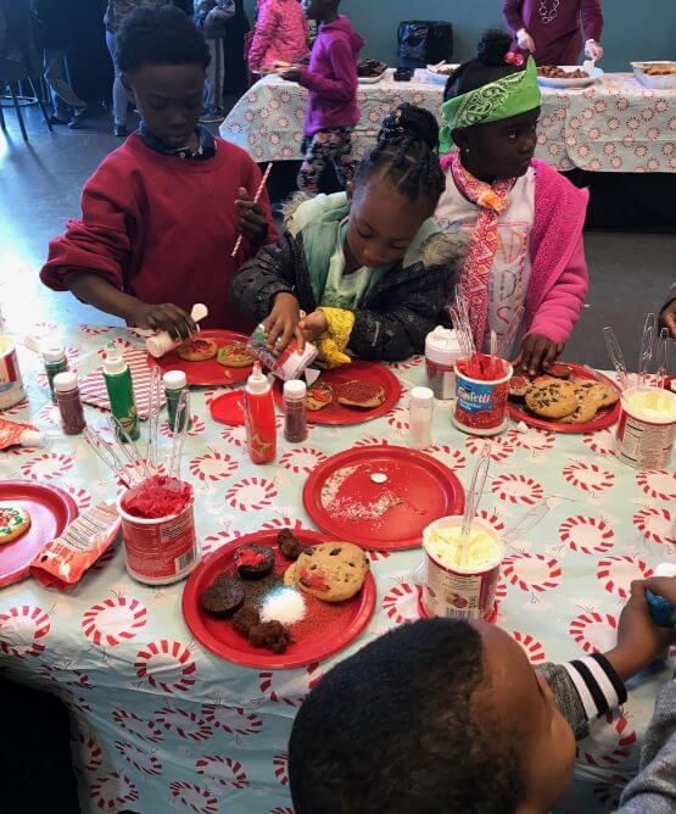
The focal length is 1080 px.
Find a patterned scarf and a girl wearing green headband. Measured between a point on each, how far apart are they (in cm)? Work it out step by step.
Patterned scarf: pixel (480, 241), depth ≈ 186.9 cm
Girl wearing green headband: pixel (510, 207), depth ≈ 185.7 cm
Offset in the image plane ≈ 7.6 cm
Depth offset = 186.9 - 185.7 = 1.2 cm
Distance = √(offset in the image plane² + depth offset²) = √(7.6² + 1.2²) = 7.7 cm
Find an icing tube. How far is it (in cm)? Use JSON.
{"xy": [77, 547], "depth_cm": 132.2}
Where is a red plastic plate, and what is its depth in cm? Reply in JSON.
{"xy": [314, 625], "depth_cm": 125.8}
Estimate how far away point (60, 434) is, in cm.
158.3
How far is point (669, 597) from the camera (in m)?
1.208
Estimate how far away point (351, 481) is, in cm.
148.4
